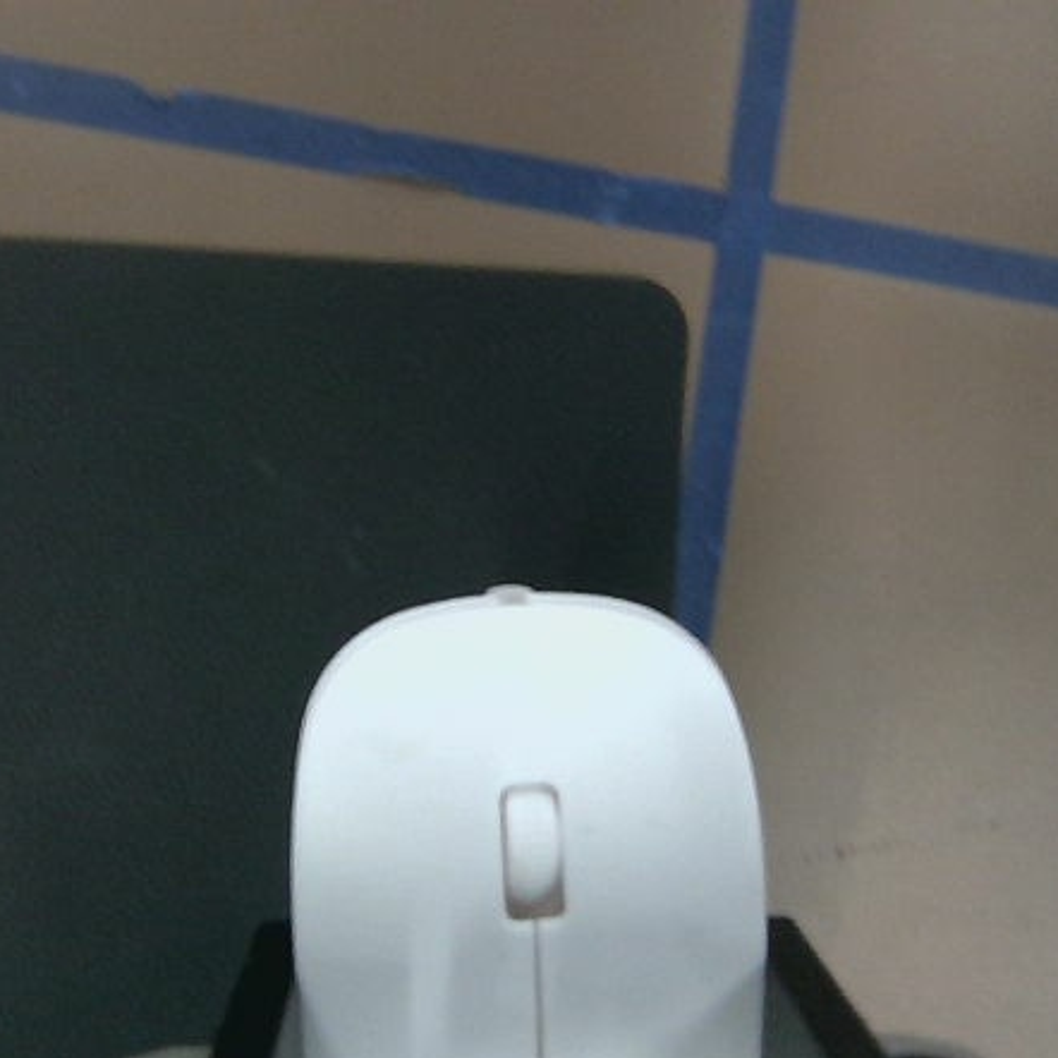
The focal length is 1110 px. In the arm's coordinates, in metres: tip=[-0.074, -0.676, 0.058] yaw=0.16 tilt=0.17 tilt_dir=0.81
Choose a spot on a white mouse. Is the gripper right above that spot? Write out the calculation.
White mouse: at (530, 889)
Spot straight below the gripper: (522, 975)
Error right in the image ≈ -0.005 m
Error up in the image ≈ 0.021 m
Image right, in the arm's axes = (cos(yaw), sin(yaw)) = (cos(0.16), sin(0.16)) = (0.987, 0.159)
Image up, in the arm's axes = (-sin(yaw), cos(yaw)) = (-0.159, 0.987)
Move = error right × image right + error up × image up = -0.005 × (0.987, 0.159) + 0.021 × (-0.159, 0.987) = (-0.008, 0.020) m
New position = tip + move = (-0.074, -0.676) + (-0.008, 0.020) = (-0.082, -0.656) m
Length of the move = √((-0.008)² + 0.020²) = 0.022 m
Lined up (within 0.02 m)? 0.022 ≥ 0.02, so no
